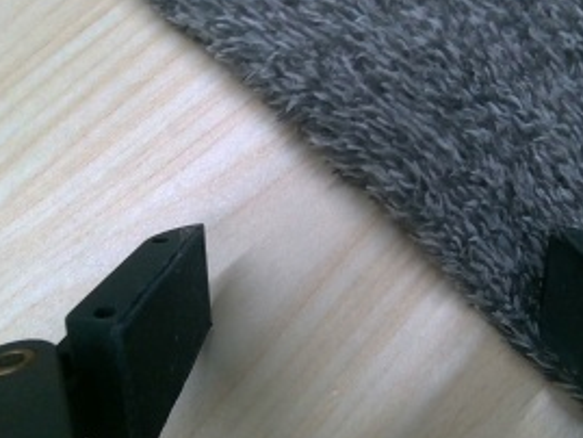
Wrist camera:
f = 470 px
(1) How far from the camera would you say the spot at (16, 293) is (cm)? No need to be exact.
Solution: 11 cm.
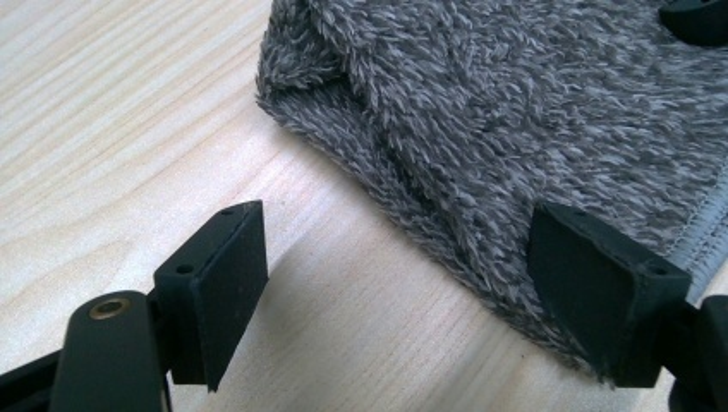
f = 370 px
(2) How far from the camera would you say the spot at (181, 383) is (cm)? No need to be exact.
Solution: 7 cm.
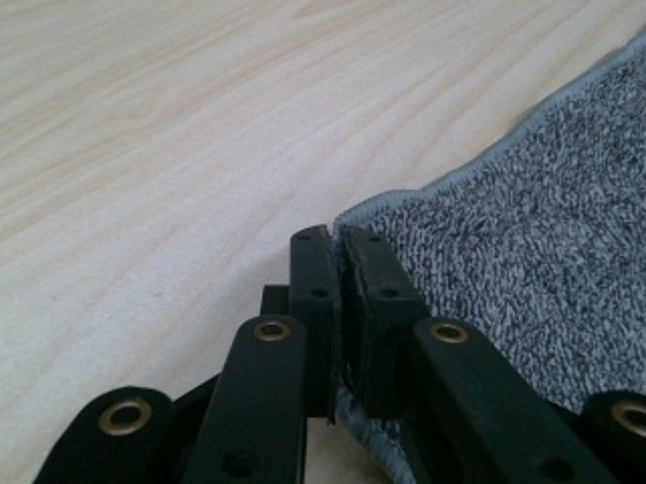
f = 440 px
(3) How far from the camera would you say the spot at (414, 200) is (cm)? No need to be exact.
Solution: 13 cm.
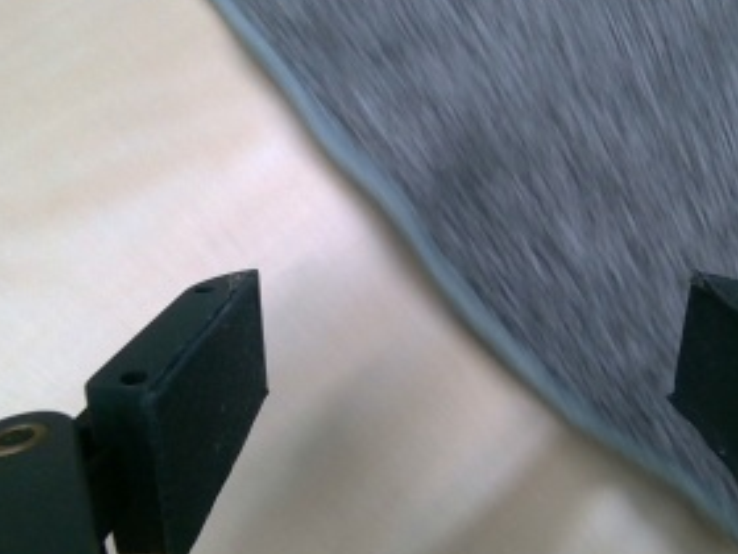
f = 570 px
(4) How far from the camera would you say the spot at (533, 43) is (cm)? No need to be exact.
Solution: 16 cm.
